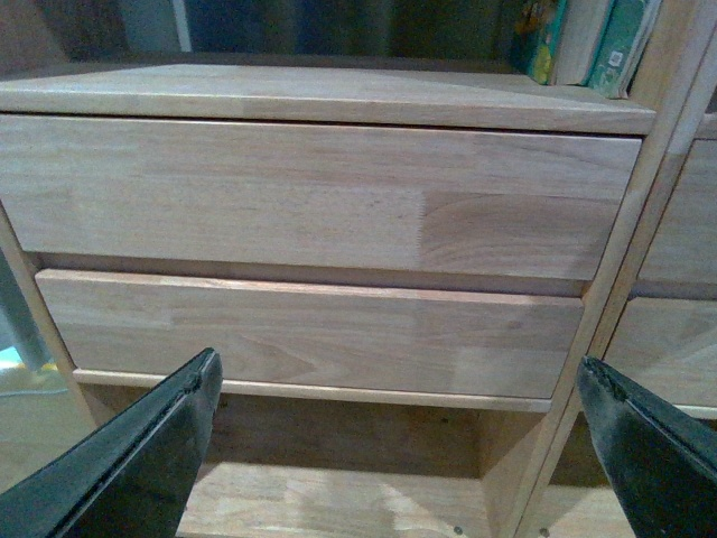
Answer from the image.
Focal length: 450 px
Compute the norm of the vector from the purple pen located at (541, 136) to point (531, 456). can't see any purple pen
Find any drawer fronts. Give the pixel, then the depth in centimetres. (315, 191), 38.5 cm
Guess how far point (258, 100) is from the lens. 35.1 cm
